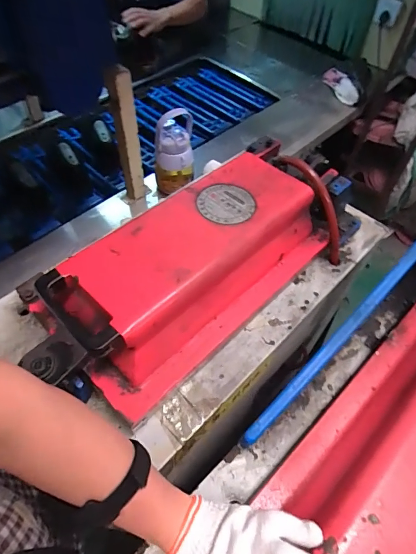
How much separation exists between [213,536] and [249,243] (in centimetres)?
38.2

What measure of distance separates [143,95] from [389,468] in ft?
4.667

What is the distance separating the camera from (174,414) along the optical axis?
531 millimetres

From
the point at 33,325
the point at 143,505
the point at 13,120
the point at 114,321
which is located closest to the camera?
the point at 143,505

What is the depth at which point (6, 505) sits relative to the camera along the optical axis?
0.397 meters

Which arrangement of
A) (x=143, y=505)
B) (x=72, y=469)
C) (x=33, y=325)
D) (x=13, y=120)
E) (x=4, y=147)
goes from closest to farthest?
(x=72, y=469), (x=143, y=505), (x=33, y=325), (x=4, y=147), (x=13, y=120)

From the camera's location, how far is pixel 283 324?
24.68 inches

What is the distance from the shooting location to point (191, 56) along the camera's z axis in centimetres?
148.6

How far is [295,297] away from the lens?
2.164ft

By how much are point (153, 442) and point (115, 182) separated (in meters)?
0.813

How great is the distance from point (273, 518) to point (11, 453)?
0.818 feet

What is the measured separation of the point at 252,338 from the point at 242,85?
116.1 centimetres

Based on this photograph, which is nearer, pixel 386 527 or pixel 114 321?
pixel 386 527

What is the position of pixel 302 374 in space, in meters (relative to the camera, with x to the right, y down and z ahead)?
(0.127, 0.132, 0.491)

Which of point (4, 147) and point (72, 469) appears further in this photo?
point (4, 147)

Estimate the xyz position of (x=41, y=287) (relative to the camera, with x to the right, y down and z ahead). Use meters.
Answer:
(-0.227, 0.014, 0.495)

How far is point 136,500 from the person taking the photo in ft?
1.126

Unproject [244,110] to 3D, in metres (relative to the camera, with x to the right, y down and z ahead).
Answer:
(0.136, -0.624, 1.360)

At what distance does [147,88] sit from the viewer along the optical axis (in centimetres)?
139.9

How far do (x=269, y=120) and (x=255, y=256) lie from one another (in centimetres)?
87.8

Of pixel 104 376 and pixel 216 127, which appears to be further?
pixel 216 127

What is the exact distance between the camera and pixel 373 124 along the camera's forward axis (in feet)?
4.675

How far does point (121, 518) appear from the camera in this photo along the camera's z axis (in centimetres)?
34.2
